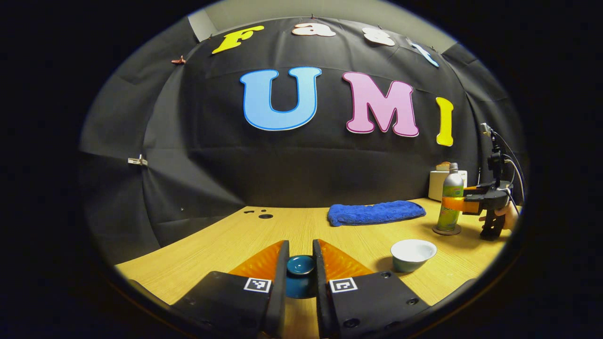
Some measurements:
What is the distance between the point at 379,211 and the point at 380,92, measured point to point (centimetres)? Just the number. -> 55.5
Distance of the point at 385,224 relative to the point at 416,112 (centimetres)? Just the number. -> 60.0
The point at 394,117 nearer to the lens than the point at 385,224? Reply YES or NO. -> NO
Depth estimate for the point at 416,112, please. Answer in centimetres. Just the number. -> 50.6
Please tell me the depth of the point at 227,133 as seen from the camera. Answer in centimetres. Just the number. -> 54.0
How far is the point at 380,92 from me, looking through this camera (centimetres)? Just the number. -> 49.6
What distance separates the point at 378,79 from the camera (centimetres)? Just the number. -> 48.8
